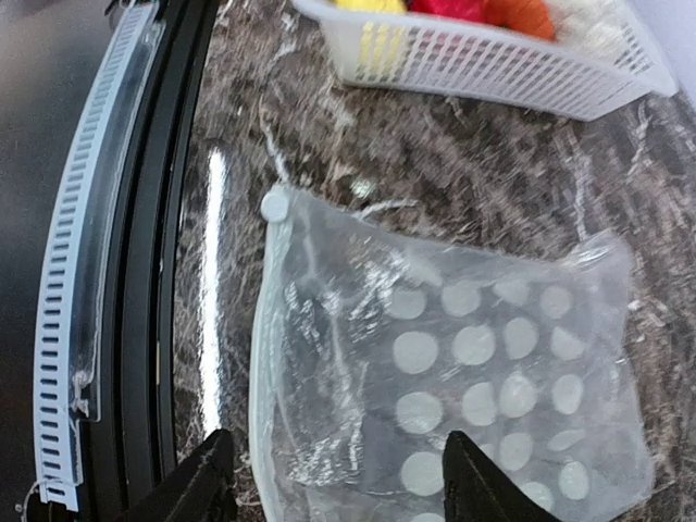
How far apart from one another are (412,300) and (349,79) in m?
0.193

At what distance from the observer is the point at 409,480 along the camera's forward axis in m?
0.212

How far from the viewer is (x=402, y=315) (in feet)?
0.808

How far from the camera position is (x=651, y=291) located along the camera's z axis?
26.3 cm

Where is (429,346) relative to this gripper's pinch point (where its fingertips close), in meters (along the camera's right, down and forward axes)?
(0.061, 0.005, 0.148)

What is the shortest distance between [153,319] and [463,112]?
0.309 m

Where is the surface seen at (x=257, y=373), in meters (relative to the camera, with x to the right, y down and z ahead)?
(-0.040, 0.055, 0.174)

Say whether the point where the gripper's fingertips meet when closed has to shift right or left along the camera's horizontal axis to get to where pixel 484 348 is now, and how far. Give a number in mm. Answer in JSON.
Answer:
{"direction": "right", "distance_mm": 102}

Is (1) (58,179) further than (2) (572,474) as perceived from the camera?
Yes

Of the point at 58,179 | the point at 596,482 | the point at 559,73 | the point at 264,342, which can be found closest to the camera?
the point at 264,342

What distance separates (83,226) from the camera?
25.4 cm

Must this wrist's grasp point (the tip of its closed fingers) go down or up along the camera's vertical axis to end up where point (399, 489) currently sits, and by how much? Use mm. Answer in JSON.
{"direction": "down", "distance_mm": 98}

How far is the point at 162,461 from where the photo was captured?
0.207 metres

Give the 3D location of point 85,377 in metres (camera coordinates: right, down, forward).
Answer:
(-0.182, 0.084, 0.217)

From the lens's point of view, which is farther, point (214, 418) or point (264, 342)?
point (214, 418)

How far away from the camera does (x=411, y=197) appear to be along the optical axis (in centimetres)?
27.6

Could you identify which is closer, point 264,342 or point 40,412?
point 264,342

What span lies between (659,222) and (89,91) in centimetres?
60.9

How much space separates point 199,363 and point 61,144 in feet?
0.842

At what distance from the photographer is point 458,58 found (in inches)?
9.43

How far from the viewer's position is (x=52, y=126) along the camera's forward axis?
286mm

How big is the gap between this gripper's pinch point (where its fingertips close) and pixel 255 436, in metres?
0.089

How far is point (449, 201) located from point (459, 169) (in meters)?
0.033

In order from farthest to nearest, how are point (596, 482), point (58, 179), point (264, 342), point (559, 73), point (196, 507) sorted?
point (58, 179) → point (559, 73) → point (596, 482) → point (264, 342) → point (196, 507)

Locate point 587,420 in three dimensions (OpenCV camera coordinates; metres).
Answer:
(0.194, 0.123, 0.227)

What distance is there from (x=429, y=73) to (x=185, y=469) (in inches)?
11.83

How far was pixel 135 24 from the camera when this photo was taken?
335mm
